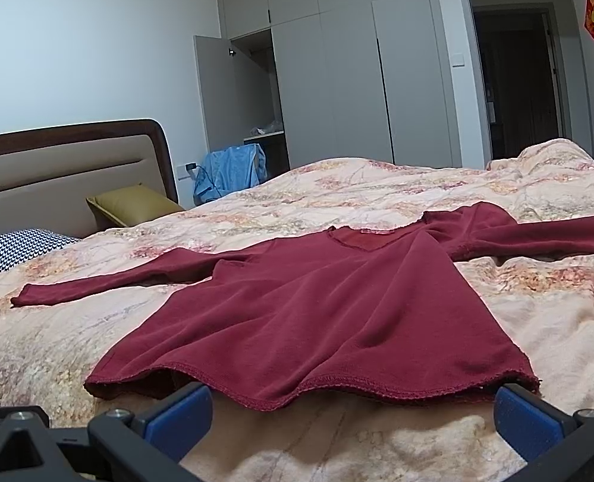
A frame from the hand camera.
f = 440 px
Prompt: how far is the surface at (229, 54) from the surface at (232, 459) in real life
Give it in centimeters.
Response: ~369 centimeters

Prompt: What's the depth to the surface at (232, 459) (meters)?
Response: It's roughly 0.28 meters from the lens.

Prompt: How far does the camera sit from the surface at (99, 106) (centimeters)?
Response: 235 centimeters.

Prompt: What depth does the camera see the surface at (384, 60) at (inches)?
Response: It's 116 inches away.

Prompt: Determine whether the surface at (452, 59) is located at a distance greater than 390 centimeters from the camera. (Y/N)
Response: N

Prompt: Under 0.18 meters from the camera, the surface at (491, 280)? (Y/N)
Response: N

